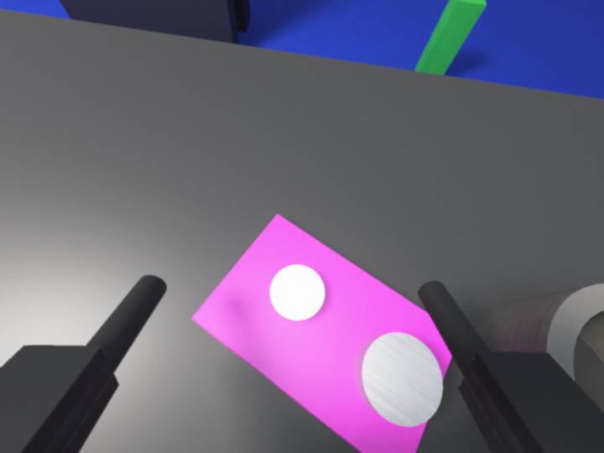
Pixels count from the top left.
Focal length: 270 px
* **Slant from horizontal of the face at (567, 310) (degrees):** 0
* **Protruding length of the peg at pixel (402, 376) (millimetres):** 15
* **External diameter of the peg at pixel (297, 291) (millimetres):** 30
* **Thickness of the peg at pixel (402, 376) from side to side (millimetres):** 39
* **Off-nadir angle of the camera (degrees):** 24
